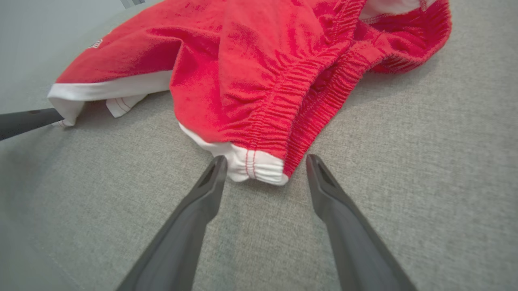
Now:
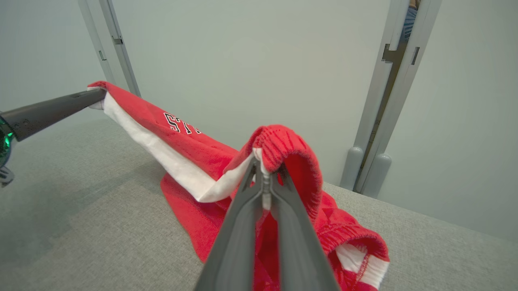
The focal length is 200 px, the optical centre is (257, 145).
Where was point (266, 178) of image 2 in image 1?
moved
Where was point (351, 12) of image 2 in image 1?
out of view
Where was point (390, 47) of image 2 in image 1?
out of view
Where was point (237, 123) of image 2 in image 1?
out of view
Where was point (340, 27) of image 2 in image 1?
out of view
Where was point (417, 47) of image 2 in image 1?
out of view
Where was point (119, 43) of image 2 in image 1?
out of view
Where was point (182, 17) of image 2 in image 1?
out of view
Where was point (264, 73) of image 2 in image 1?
out of view
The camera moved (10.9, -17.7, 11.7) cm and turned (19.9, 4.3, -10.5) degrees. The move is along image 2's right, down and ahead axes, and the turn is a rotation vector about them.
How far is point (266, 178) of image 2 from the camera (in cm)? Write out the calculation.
Same point in image 1: it moved, so can't triangulate
Depth ≈ 9.0 cm
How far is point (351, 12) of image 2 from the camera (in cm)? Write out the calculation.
Same point in image 1: out of view, so can't triangulate
Depth ≈ 42.2 cm
